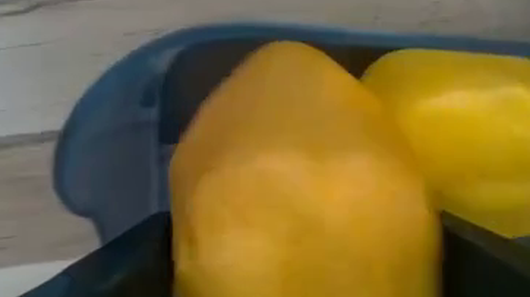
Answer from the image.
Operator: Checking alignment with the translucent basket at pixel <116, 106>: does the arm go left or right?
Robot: Left.
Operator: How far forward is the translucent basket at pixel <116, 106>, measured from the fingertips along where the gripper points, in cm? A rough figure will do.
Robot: 4 cm.
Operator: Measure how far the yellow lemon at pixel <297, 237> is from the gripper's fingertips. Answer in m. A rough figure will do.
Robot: 0.02 m.
